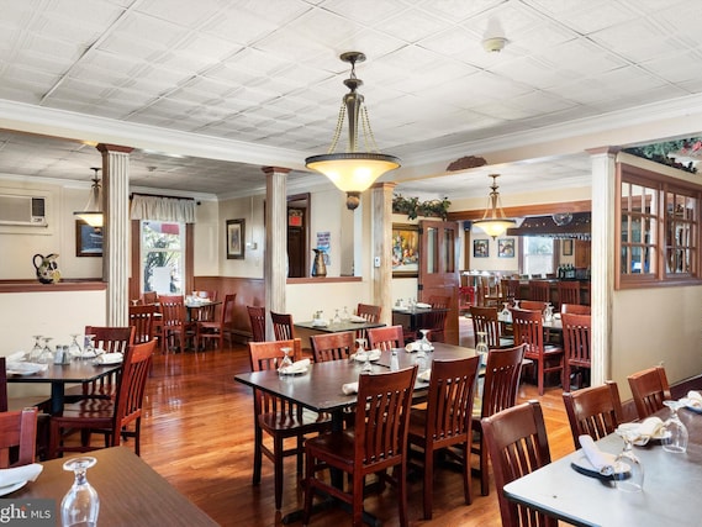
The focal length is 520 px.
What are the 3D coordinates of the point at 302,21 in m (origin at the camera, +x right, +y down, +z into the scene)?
(-0.27, -1.34, 2.92)

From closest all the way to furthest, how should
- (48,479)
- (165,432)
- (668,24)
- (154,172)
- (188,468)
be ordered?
(48,479)
(668,24)
(188,468)
(165,432)
(154,172)

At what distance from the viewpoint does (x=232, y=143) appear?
5.79 metres

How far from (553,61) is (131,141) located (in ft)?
12.8

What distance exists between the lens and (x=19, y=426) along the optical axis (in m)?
1.72

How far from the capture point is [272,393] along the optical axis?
110 inches

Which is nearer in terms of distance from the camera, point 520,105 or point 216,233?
point 520,105

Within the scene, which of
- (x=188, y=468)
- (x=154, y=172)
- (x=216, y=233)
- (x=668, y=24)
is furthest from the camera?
(x=216, y=233)

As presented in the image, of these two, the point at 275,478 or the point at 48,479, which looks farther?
the point at 275,478

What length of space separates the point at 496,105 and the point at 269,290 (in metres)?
3.36

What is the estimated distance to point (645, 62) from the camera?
340cm

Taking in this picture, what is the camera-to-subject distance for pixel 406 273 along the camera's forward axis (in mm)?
8736

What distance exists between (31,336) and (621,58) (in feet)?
16.6

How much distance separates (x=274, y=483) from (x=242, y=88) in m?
2.84

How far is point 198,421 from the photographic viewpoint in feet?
15.0

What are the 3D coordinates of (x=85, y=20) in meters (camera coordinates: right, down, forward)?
(-1.48, -1.35, 2.96)

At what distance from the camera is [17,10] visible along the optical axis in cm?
286

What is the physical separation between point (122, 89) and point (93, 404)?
7.77 feet

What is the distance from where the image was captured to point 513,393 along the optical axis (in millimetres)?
3185

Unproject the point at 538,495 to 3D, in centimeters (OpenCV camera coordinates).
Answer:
(52, 64, 144)

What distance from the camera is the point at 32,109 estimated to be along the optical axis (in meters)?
4.58

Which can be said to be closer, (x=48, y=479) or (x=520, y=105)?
(x=48, y=479)

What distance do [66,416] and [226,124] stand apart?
116 inches
